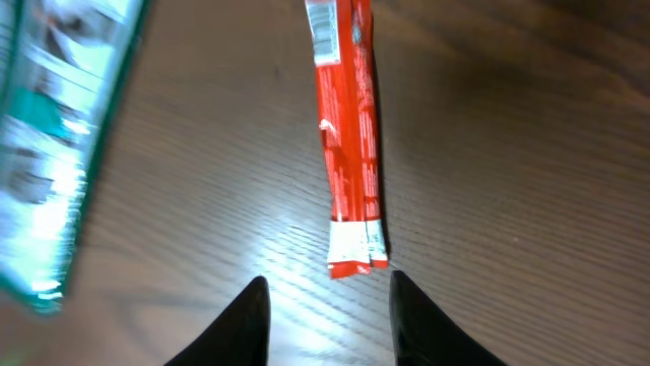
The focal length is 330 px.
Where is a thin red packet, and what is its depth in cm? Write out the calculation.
Location: (339, 16)
Opposite edges: (322, 139), (377, 134)
Apparent span = √((377 − 322)² + (139 − 134)²) = 55 px
True span ≈ 2.9 cm
Distance = focal length × true span / apparent span = 330 × 2.9 / 55 = 17.4 cm
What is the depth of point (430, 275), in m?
0.185
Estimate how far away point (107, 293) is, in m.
0.235
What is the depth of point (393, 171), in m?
0.180
